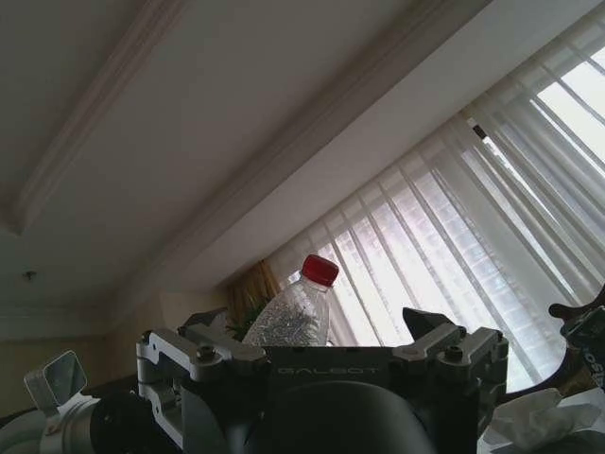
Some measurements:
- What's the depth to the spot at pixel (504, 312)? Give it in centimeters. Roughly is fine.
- Somewhere near 223 cm.
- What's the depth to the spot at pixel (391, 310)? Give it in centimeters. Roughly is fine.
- Somewhere near 265 cm.
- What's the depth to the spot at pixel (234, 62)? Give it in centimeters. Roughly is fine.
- Somewhere near 174 cm.
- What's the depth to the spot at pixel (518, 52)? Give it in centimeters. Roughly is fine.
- Somewhere near 213 cm.
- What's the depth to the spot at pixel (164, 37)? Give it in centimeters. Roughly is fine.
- Somewhere near 151 cm.
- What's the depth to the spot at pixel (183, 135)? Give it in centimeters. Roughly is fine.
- Somewhere near 200 cm.
